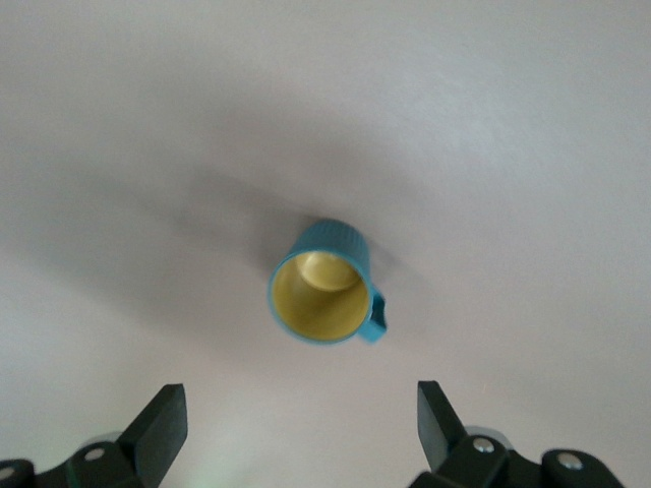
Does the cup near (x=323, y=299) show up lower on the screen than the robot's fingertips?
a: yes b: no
b: no

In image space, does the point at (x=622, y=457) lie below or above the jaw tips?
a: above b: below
b: below

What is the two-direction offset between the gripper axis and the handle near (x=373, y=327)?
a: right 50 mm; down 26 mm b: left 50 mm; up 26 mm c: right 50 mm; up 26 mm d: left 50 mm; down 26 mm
a: right 50 mm; down 26 mm

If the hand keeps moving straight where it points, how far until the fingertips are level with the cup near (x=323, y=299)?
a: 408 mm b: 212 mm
b: 212 mm

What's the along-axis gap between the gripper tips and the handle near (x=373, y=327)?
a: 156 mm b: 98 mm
a: 156 mm

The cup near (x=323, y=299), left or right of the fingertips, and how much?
Right 9 mm

